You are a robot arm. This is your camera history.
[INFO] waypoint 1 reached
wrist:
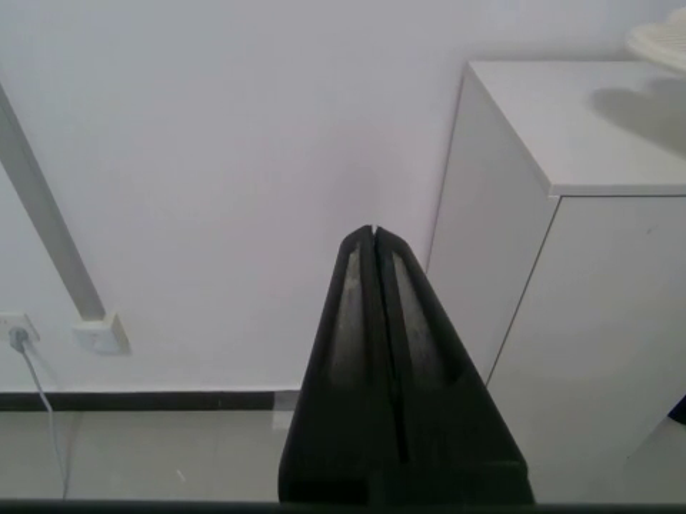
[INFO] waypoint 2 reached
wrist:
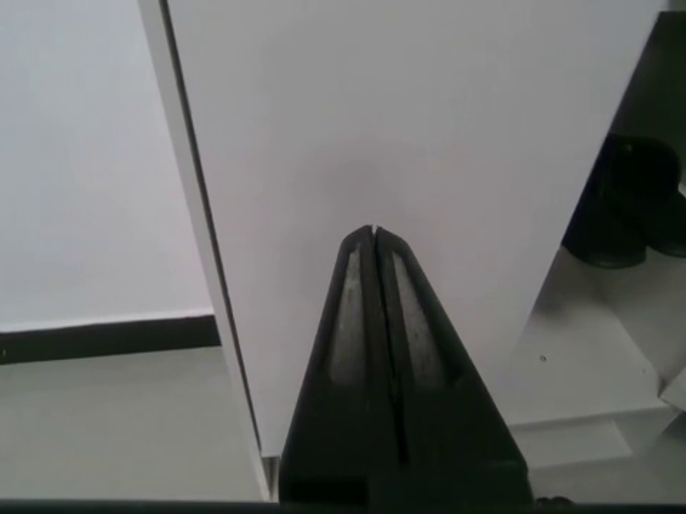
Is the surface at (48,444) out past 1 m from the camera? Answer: no
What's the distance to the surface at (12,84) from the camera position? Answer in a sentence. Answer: That's 0.515 m.
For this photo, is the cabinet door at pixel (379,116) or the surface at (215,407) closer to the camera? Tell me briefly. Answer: The cabinet door at pixel (379,116), it seems.
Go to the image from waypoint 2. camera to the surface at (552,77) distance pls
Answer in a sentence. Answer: It's 0.274 m away.
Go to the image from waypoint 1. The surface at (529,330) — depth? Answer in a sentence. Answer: I'd say 0.468 m.
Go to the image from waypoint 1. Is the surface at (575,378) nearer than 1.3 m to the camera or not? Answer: yes
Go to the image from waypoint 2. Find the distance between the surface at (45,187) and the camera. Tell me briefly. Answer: Around 0.599 m.
